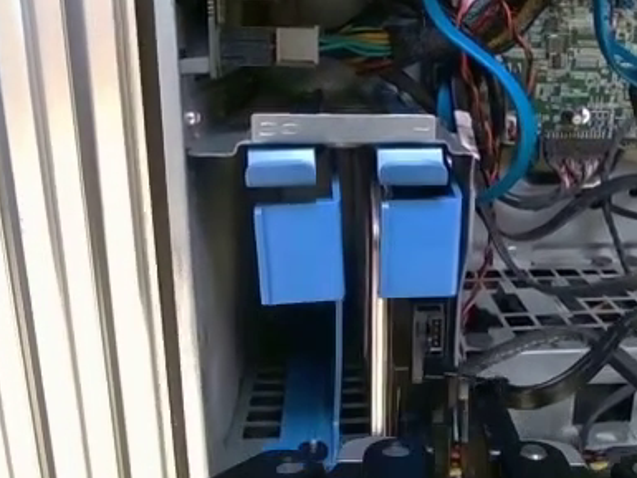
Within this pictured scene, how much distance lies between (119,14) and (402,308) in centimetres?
20.0

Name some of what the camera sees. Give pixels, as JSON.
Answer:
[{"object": "wire", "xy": [599, 354]}]

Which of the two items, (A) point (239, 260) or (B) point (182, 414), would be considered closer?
(B) point (182, 414)

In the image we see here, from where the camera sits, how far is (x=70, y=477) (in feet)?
1.17

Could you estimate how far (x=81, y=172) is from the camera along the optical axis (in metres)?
0.31

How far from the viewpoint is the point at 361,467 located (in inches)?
4.30

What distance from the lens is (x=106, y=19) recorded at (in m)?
0.29

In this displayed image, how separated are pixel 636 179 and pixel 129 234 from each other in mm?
243

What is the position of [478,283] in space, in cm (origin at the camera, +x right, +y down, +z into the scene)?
(7.3, 2.0, 29.4)

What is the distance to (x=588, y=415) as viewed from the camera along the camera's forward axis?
0.793ft

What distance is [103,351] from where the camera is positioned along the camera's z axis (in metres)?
0.34

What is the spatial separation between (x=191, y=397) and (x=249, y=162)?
5.9 centimetres

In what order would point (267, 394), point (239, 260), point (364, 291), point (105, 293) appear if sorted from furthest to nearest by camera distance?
point (105, 293)
point (267, 394)
point (239, 260)
point (364, 291)

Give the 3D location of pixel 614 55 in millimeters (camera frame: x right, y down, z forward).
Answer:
(134, -83, 280)

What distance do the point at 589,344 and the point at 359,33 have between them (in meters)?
0.14

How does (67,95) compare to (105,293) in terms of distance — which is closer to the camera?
(67,95)

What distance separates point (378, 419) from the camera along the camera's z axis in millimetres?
186

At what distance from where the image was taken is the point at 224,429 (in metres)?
0.22
